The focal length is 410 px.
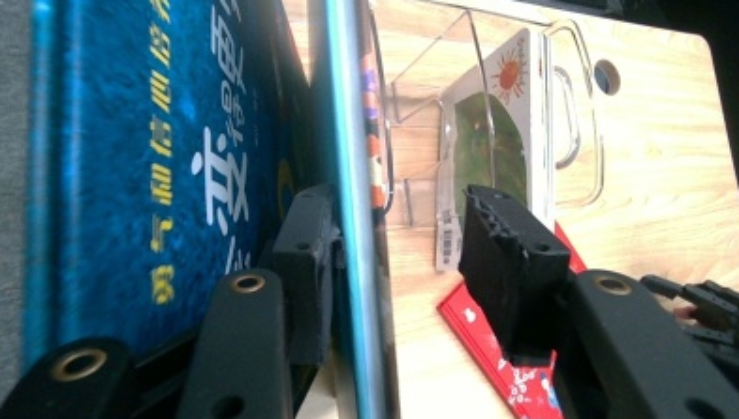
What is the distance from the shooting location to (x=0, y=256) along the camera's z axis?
2.499 ft

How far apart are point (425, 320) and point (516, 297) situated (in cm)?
31.4

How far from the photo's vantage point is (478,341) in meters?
0.390

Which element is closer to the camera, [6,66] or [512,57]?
[512,57]

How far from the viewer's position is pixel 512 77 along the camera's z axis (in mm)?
310

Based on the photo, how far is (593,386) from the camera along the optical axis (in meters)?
0.072

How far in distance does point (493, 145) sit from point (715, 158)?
1.660ft

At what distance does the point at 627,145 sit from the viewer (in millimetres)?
537

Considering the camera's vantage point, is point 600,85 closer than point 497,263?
No

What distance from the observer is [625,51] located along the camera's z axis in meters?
0.563

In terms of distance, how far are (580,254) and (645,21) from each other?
61.75 inches

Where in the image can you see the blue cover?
(153,175)

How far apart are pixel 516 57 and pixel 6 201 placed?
95.1 centimetres

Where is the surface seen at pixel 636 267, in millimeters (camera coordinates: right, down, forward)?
(332, 73, 511)

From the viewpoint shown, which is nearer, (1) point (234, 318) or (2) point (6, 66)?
(1) point (234, 318)

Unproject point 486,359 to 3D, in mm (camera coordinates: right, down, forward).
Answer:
(111, 144, 391)

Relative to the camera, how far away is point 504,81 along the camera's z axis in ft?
1.044

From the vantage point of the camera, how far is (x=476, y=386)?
39.5 centimetres
